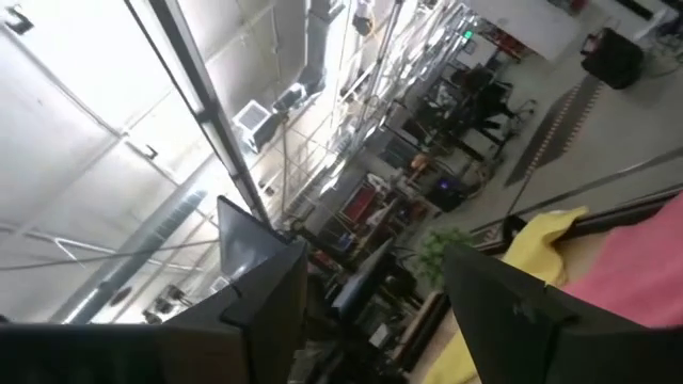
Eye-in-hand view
**Question:** Hey, is the pink towel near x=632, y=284 within 0.5 meters of your fingertips right now?
**Answer:** yes

